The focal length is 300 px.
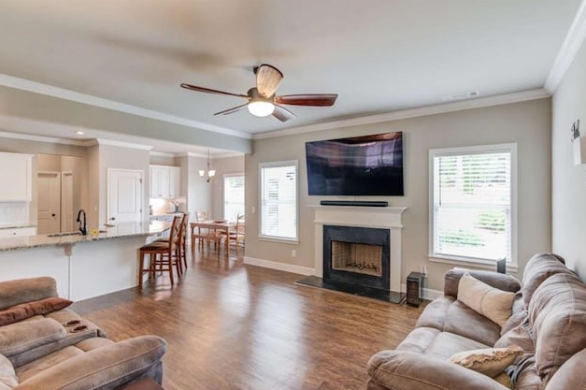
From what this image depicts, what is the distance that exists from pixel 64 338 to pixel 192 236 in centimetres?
638

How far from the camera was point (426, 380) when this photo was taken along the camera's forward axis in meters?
1.35

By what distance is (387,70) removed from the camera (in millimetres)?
3036

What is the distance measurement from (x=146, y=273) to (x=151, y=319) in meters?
1.98

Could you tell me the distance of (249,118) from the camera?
16.1 ft

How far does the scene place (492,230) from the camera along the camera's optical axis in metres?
3.90

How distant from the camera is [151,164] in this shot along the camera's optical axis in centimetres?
871

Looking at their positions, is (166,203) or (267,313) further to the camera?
(166,203)

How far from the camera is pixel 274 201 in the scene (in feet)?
20.1

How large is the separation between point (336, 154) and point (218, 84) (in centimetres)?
237

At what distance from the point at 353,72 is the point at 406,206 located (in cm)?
228

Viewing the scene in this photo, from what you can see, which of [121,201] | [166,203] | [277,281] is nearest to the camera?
[277,281]

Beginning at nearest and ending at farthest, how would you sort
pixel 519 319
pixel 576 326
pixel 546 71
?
pixel 576 326 → pixel 519 319 → pixel 546 71

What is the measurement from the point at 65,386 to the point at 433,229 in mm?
4225

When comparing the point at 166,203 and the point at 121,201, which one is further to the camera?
the point at 166,203

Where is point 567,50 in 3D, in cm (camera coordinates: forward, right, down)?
(249, 224, -118)

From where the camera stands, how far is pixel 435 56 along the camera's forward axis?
2723 mm

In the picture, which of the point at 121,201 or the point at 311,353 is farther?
the point at 121,201

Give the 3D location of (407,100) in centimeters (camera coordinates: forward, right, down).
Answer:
(400, 151, -124)

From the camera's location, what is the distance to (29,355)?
1.77 meters

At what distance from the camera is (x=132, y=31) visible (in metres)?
2.30

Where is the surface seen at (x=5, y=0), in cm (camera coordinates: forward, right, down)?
(194, -183, -123)

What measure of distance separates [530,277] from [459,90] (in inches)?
91.1
